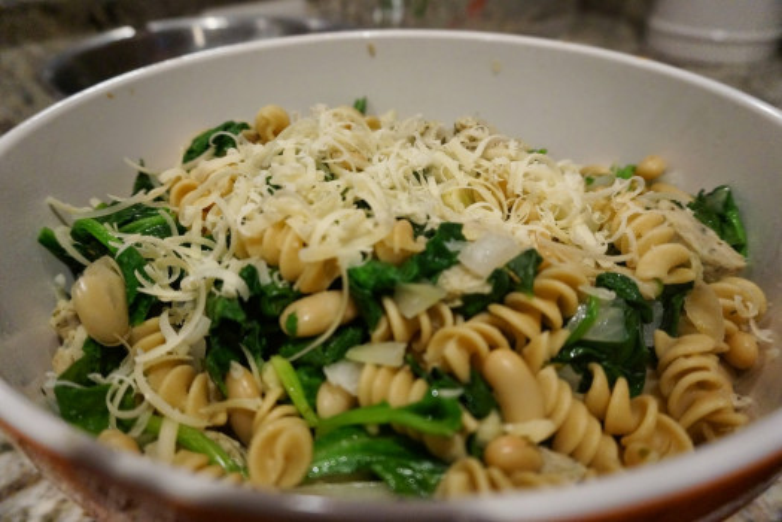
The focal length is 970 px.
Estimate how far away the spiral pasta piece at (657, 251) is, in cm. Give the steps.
Opposite edges: (621, 211), (679, 283)
Actual size ≈ 2.3 cm
Size in the image = √((679 − 621)² + (283 − 211)²) = 92 px
Distance = focal length × actual size ÷ size in the image = 970 × 2.3 ÷ 92 = 24.2 cm
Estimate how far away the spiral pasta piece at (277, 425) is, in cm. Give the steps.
Opposite edges: (237, 363), (276, 489)
Actual size ≈ 2.8 cm
Size in the image = √((276 − 237)² + (489 − 363)²) = 132 px
Distance = focal length × actual size ÷ size in the image = 970 × 2.8 ÷ 132 = 20.6 cm
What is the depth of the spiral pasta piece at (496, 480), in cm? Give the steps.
Opposite edges: (434, 494), (567, 480)
Actual size ≈ 2.7 cm
Size in the image = √((567 − 434)² + (494 − 480)²) = 134 px
Distance = focal length × actual size ÷ size in the image = 970 × 2.7 ÷ 134 = 19.5 cm
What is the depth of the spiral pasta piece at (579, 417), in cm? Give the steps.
Opposite edges: (593, 367), (609, 472)
Actual size ≈ 2.3 cm
Size in the image = √((609 − 593)² + (472 − 367)²) = 106 px
Distance = focal length × actual size ÷ size in the image = 970 × 2.3 ÷ 106 = 21.0 cm
